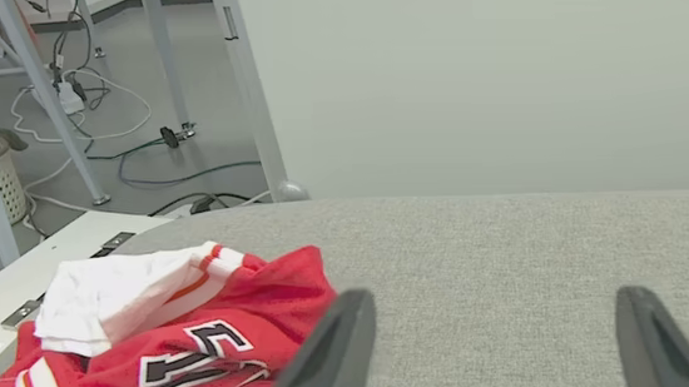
Q1. Would you say the point at (x=560, y=223) lies more than 20 cm from where the camera is? (Y/N)
A1. Y

Q2. Would you say the point at (x=590, y=355) lies more than 15 cm from where the camera is? (Y/N)
A2. Y

Q3. Would you say the point at (x=229, y=322) lies more than 20 cm from where the camera is? (Y/N)
A3. Y

Q4. Would you say the point at (x=466, y=293) lies more than 20 cm from where the camera is? (Y/N)
A4. Y

Q5. Would you say the point at (x=113, y=158) lies more than 250 cm from where the camera is? (Y/N)
A5. N

Q6. Would you say the point at (x=350, y=232) lies more than 30 cm from where the camera is? (Y/N)
A6. Y

Q7. Compute the norm of the vector from the point at (x=590, y=355) to the point at (x=229, y=322). Report lengths in cm. Leave out the unit.
A7. 17

